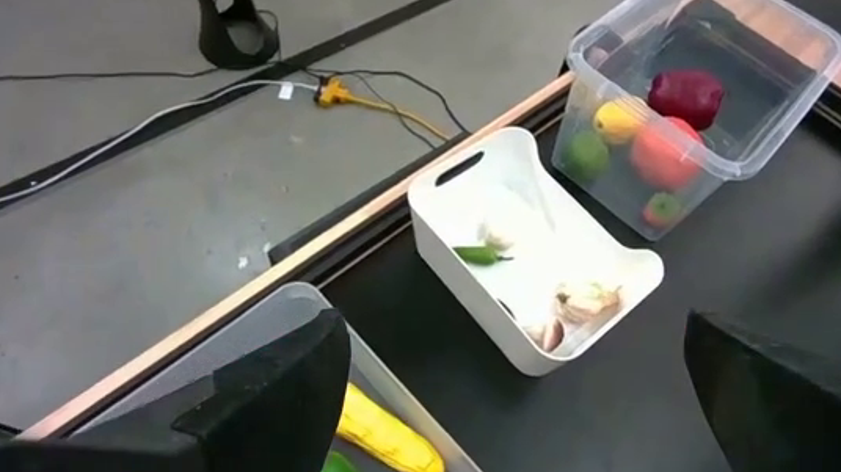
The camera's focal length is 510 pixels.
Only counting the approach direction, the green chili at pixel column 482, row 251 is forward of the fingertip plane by three hundred fifty millimetres.
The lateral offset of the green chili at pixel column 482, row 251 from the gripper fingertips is five millimetres to the left.
